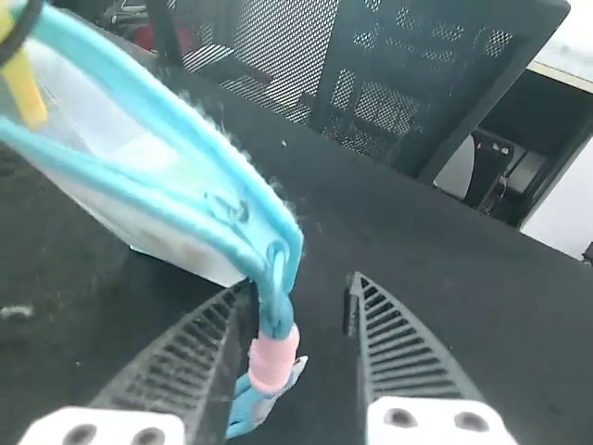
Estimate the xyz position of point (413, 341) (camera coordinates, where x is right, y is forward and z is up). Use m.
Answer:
(0.026, 0.099, -0.028)

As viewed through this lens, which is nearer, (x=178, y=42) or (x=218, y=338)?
(x=218, y=338)

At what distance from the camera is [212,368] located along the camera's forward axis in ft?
0.312

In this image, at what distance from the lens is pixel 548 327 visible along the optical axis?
32.1cm

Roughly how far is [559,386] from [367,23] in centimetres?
36.3

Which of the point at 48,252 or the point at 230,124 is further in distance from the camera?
the point at 230,124

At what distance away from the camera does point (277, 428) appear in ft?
0.743

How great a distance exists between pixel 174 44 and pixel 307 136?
0.804ft

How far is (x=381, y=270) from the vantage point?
0.330 meters

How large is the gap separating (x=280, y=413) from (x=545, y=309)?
0.233m

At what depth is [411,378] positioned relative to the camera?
0.090m

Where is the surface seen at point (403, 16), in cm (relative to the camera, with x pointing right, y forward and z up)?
(9.6, 40.7, 20.1)

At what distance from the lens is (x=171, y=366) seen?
0.095 metres

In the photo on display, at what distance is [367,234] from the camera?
1.177 feet

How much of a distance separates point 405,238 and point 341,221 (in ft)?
0.190

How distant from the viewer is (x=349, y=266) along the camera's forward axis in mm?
327

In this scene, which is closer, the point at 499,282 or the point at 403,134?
the point at 499,282
